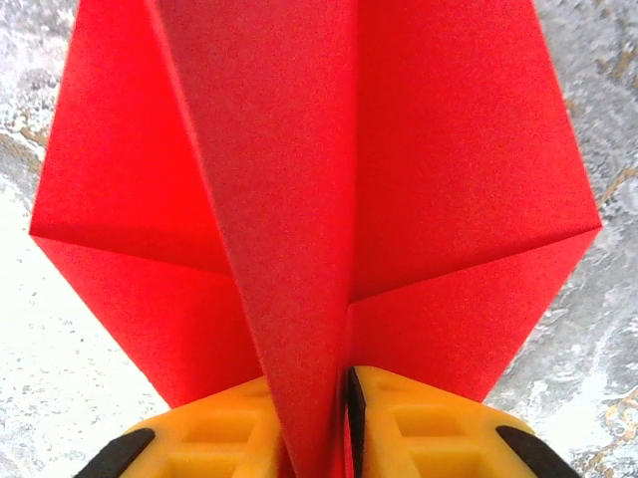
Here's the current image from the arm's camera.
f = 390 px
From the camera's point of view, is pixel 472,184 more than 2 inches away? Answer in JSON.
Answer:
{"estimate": true}
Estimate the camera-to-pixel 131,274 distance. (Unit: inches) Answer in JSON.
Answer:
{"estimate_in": 2.9}
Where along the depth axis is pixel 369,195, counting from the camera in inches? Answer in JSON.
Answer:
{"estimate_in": 3.3}
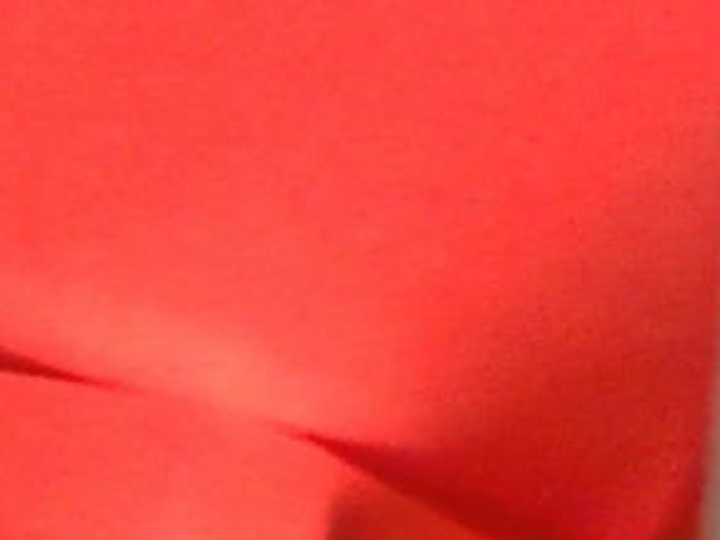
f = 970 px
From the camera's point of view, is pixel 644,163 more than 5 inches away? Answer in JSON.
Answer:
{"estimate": false}
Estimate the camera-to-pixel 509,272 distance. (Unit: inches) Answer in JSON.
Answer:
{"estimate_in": 3.1}
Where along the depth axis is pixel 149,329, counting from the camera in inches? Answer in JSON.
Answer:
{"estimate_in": 4.1}
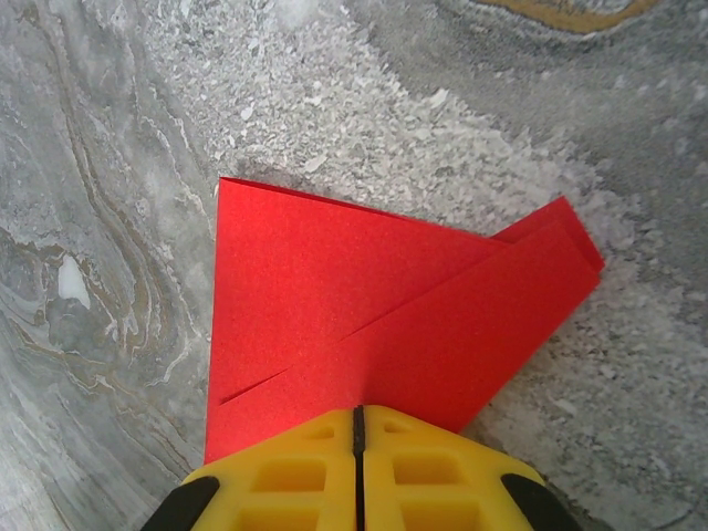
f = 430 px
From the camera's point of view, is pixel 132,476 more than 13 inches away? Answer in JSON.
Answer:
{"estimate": false}
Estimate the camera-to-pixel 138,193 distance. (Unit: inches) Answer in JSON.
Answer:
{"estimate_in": 5.0}
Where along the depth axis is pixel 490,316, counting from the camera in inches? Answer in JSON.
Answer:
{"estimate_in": 3.0}
